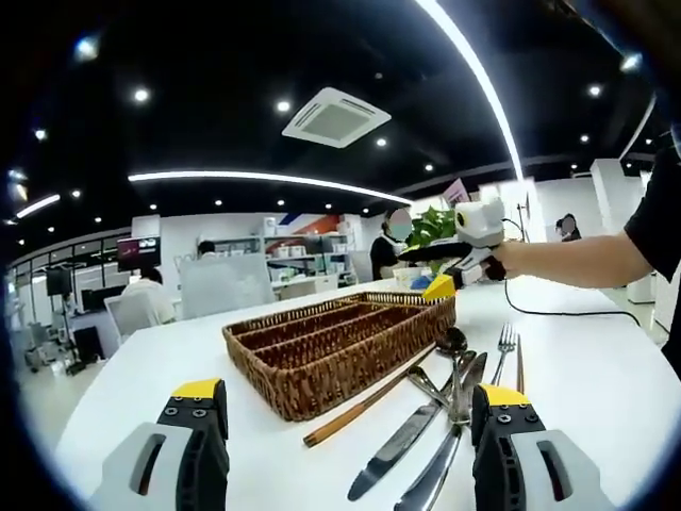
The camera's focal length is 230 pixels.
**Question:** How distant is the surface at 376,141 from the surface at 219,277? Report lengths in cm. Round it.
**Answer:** 279

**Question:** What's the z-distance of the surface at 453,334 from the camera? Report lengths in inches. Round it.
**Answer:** 11

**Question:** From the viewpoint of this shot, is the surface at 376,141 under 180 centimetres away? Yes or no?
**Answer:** no

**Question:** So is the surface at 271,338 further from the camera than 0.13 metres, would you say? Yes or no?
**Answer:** yes

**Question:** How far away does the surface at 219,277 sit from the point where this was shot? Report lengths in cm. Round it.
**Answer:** 90

